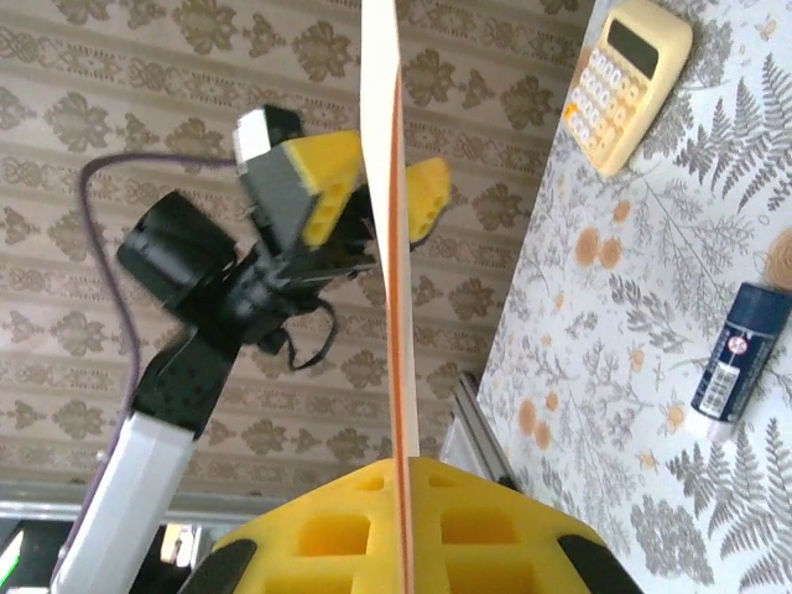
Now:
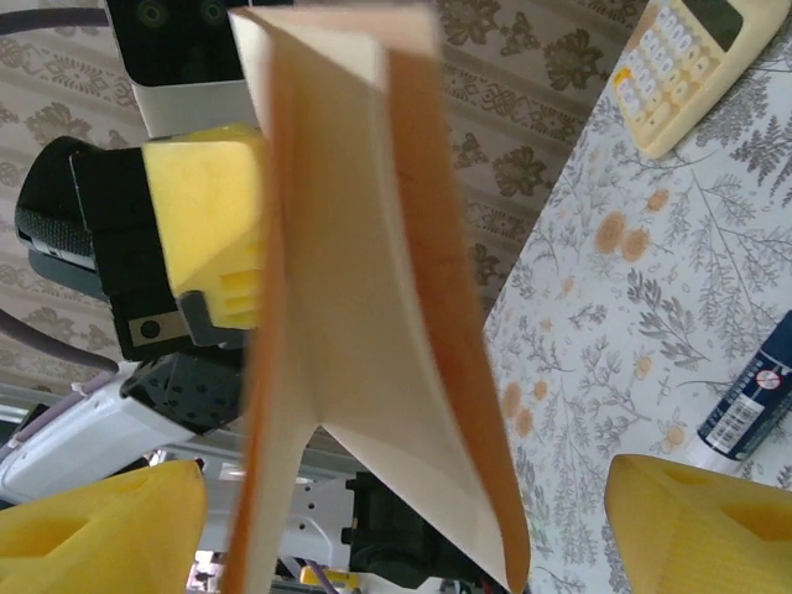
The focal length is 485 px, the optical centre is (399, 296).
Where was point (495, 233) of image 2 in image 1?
[486, 265]
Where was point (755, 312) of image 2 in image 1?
[719, 291]
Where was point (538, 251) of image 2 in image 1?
[528, 275]
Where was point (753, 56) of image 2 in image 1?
[673, 79]
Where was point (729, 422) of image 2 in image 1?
[715, 389]
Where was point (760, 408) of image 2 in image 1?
[737, 371]
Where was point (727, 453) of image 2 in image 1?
[719, 417]
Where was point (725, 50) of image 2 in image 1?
[650, 77]
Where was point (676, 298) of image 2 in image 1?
[653, 293]
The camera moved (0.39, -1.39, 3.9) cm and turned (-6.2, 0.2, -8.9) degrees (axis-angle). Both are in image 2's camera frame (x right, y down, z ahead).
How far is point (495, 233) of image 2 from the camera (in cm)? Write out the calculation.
In image 1: (486, 265)
Lens distortion: small
Without the rotation = (486, 265) rotated by (6.2, -0.2, 8.9) degrees = (493, 226)
Shift in y = 226 - 233 = -7 px, too small to triangulate
Depth ~ 66.6 cm
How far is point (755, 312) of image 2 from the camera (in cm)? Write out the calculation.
In image 1: (719, 291)
Lens distortion: small
Without the rotation = (719, 291) rotated by (6.2, -0.2, 8.9) degrees = (718, 288)
Shift in x = 718 - 755 = -37 px
Pixels from centre = 718 - 399 = 319 px
Depth = (focal length * move right - pixels from centre * move ahead) / shift = (485 * 0.39 - 319 * 3.9) / (-37) = (189.15 - 1244.1) / (-37) = -1054.95 / (-37) = 28.5 cm
